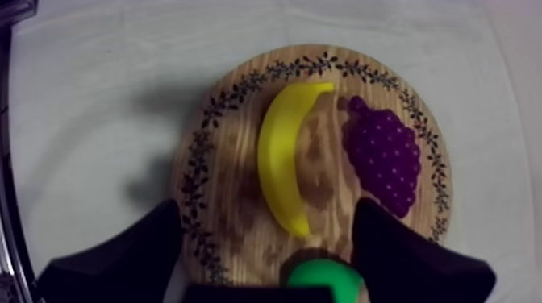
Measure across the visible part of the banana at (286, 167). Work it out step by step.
Physical size ≈ 12.6 cm
Opposite edges: (278, 221), (301, 83)
Size in the image = √((301 − 278)² + (221 − 83)²) = 140 px
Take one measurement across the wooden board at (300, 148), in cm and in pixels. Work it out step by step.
Physical size ≈ 20.1 cm
Opposite edges: (276, 50), (326, 250)
Size in the image = √((326 − 276)² + (250 − 50)²) = 206 px
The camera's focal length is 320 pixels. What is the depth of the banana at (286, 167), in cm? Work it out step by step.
Distance = focal length × physical size / size in the image = 320 × 12.6 / 140 = 28.8 cm
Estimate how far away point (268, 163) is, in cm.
26.1
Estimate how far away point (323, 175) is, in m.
0.301
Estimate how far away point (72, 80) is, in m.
0.247
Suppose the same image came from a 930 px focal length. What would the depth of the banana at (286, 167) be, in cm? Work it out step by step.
Distance = focal length × physical size / size in the image = 930 × 12.6 / 140 = 83.7 cm
